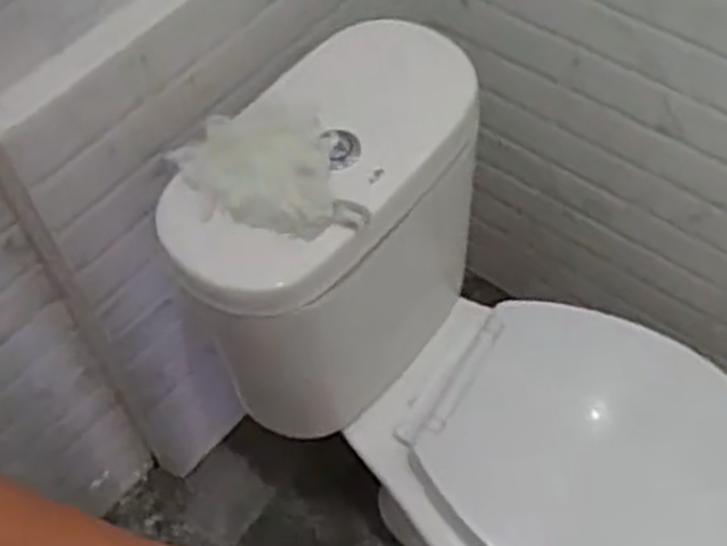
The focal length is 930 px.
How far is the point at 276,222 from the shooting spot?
0.844 metres

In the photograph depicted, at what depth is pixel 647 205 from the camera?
134.1 cm

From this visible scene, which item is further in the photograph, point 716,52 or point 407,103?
point 716,52

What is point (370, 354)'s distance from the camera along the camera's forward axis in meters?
1.091

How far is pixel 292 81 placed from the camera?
938 millimetres

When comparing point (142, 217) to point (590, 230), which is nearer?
point (142, 217)

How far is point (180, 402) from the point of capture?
137.3 centimetres

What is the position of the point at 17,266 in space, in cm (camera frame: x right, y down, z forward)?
(-35.4, -0.7, 93.6)

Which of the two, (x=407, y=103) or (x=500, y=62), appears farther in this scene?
(x=500, y=62)

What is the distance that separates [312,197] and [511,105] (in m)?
0.559

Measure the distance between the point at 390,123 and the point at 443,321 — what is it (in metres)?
0.353

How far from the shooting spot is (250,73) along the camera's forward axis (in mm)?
1019

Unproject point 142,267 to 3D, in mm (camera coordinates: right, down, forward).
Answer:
(-267, -7, 1110)

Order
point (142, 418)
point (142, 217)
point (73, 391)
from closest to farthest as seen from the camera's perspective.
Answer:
point (142, 217), point (73, 391), point (142, 418)

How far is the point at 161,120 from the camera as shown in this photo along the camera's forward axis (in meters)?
0.928

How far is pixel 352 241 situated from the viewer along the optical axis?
2.751 ft

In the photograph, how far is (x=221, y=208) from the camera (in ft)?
2.809

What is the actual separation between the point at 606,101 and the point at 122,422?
828 millimetres

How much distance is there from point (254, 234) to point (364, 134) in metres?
0.146

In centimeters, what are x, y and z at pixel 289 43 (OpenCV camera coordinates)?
(-8.7, -26.7, 107.8)

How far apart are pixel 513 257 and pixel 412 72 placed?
0.691 meters

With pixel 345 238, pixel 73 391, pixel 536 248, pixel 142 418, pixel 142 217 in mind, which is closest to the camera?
pixel 345 238

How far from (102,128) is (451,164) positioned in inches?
13.52
